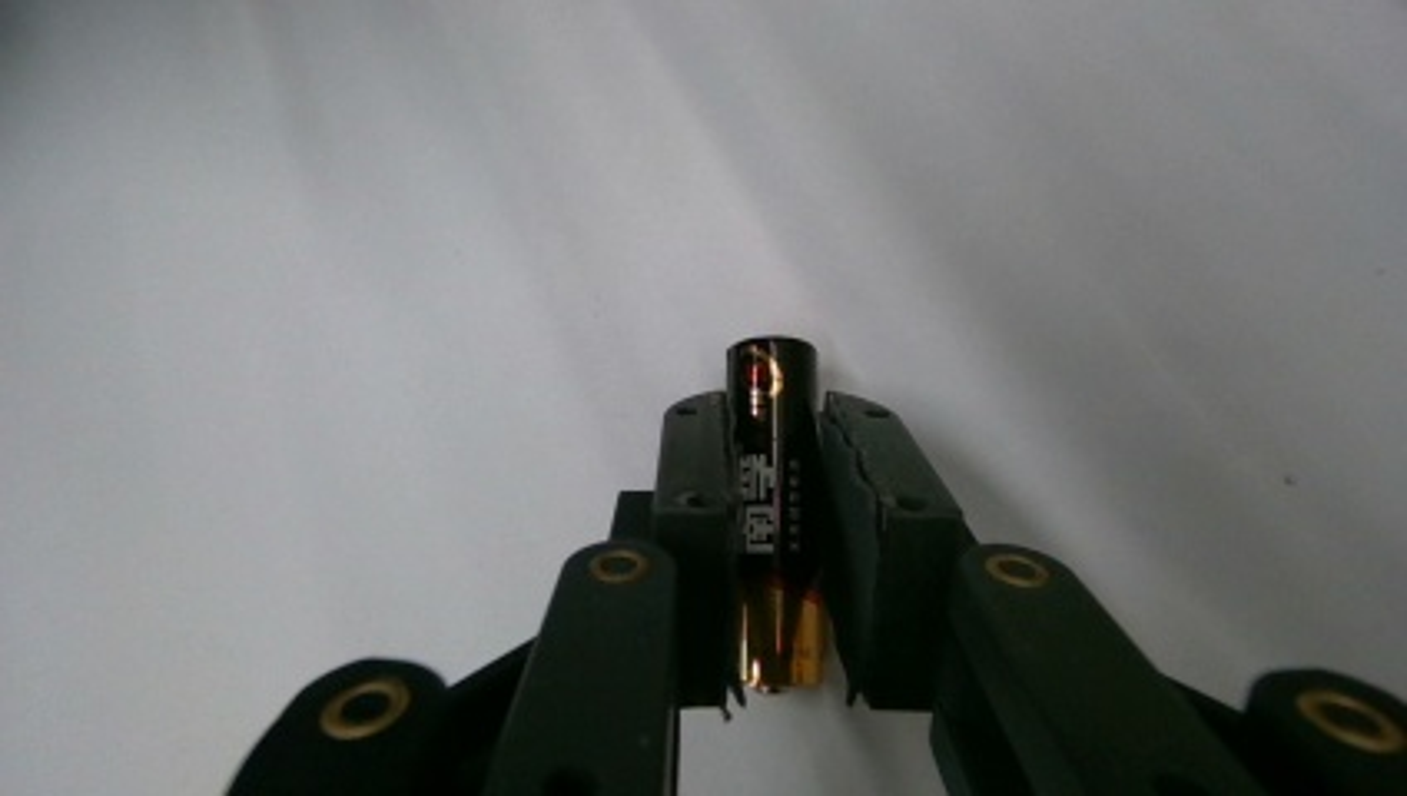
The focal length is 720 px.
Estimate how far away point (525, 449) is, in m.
0.127
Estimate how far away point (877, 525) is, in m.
0.072
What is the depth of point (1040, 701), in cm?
5.3
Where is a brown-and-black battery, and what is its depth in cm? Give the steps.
Pixel: (768, 359)
Endpoints: (770, 338), (786, 686)
Span in the image = √((786 - 770)² + (686 - 338)²) = 348 px
Actual span ≈ 4.4 cm
Depth = focal length × actual span / span in the image = 720 × 4.4 / 348 = 9.1 cm
